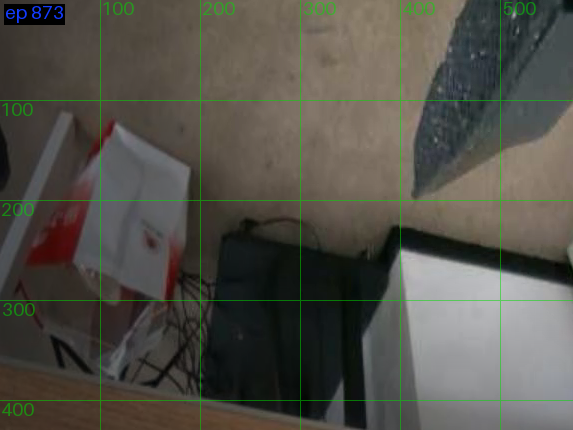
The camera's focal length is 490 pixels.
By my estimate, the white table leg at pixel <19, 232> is 90 cm from the camera.
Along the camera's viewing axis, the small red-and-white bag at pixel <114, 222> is 97 cm out.
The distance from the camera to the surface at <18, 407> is 19 cm.
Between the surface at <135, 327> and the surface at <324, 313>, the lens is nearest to the surface at <135, 327>.
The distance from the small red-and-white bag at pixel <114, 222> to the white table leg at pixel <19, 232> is 18 cm.
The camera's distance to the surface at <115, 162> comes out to 103 cm.
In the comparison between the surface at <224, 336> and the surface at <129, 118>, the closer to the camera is the surface at <129, 118>.
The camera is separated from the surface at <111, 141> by 105 cm.
